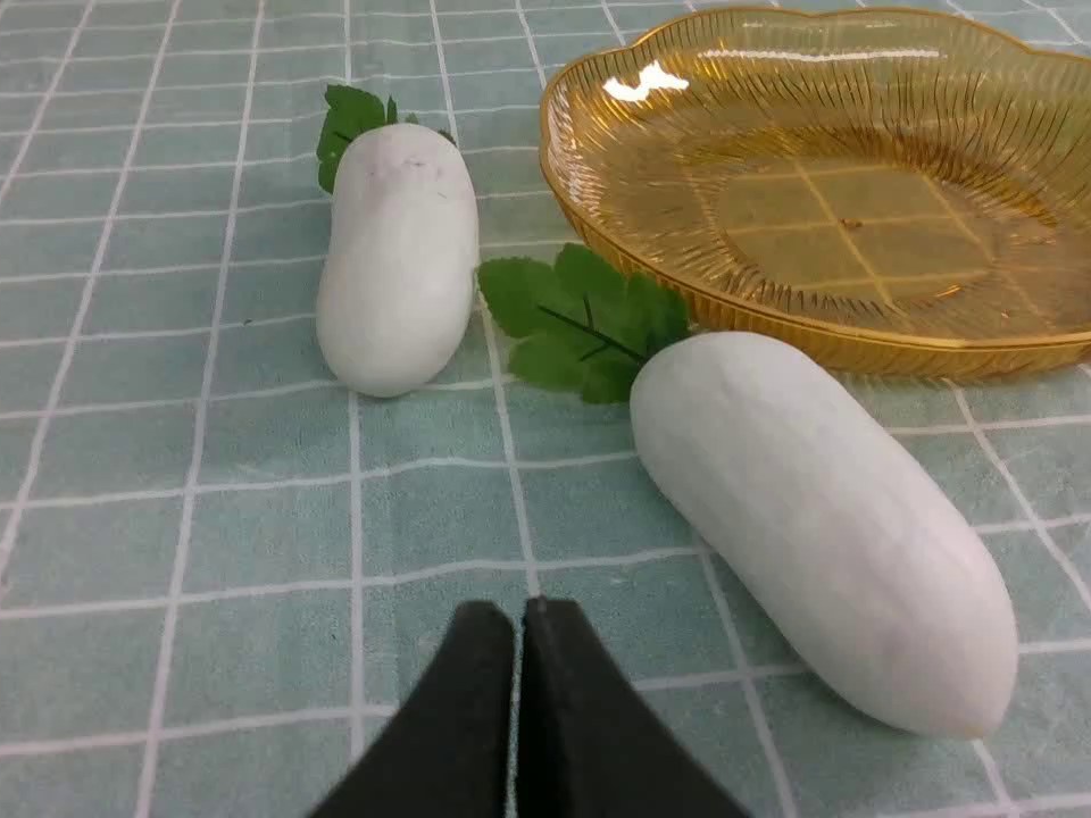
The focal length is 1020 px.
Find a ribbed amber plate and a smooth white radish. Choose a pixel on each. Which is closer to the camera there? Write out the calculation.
Ribbed amber plate: pixel (914, 194), depth ≈ 41.9 cm
Smooth white radish: pixel (817, 507), depth ≈ 23.1 cm
Comparison: 23.1 < 41.9
Closer to the camera: smooth white radish
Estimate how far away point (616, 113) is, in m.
0.424
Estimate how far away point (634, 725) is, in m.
0.087
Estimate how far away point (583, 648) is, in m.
0.101
